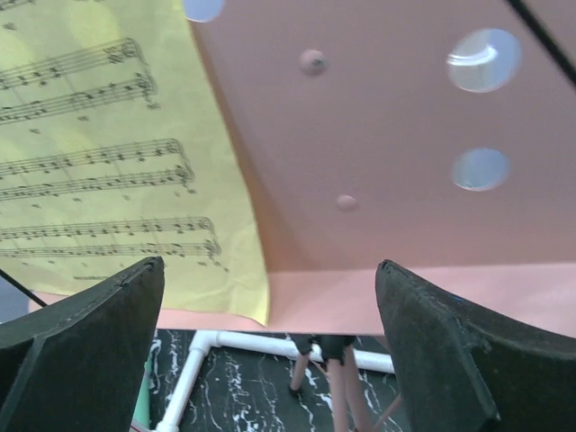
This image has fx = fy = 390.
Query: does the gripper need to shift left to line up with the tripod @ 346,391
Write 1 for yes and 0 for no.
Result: 0
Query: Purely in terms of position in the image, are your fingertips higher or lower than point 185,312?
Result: Higher
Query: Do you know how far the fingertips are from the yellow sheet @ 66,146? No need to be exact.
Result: Approx. 11 centimetres
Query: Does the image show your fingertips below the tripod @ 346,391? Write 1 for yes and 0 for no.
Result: 0
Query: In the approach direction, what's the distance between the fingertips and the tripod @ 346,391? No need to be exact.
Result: Approx. 2 centimetres
